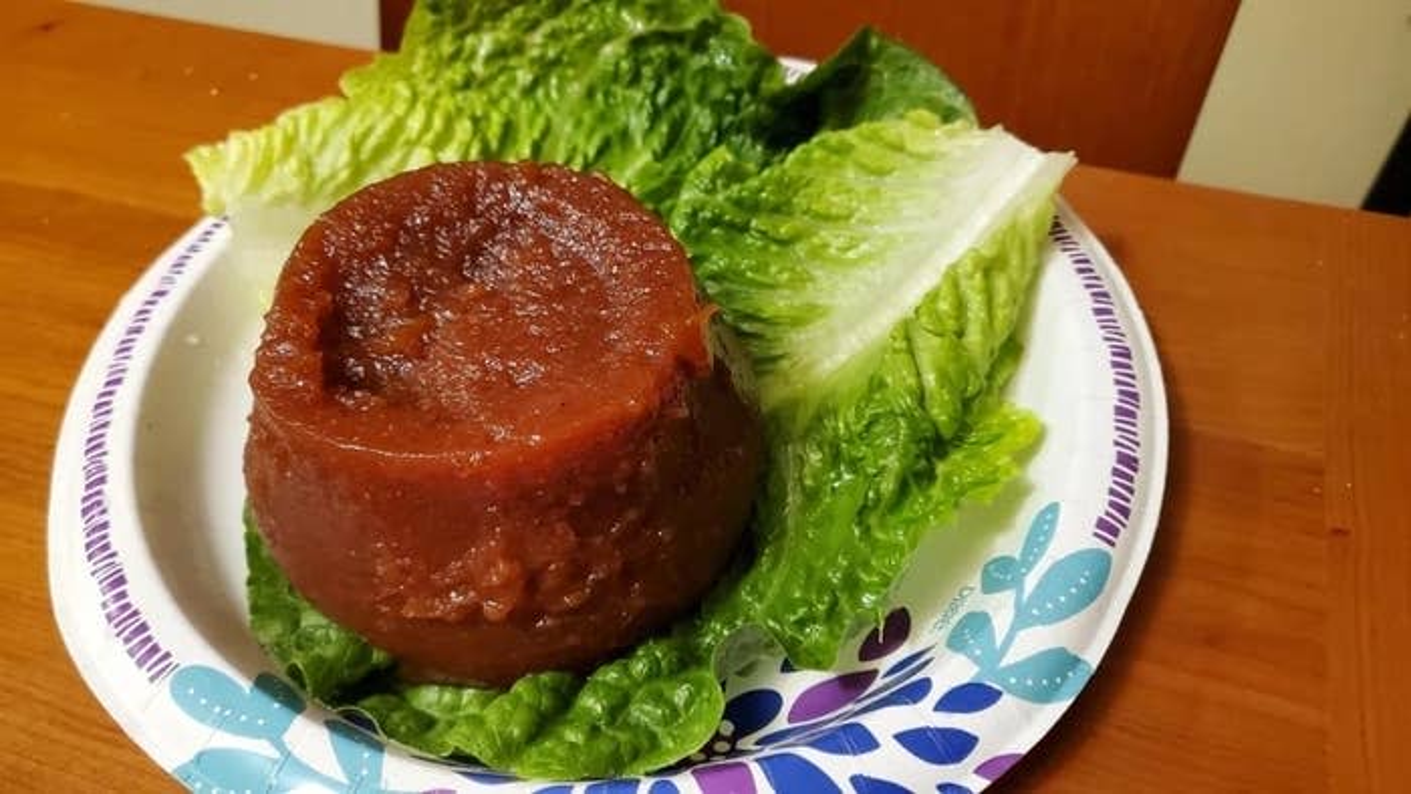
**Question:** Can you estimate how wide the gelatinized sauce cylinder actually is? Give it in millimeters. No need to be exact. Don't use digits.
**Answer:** one hundred three millimetres

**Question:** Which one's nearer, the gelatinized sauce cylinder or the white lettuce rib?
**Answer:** the gelatinized sauce cylinder

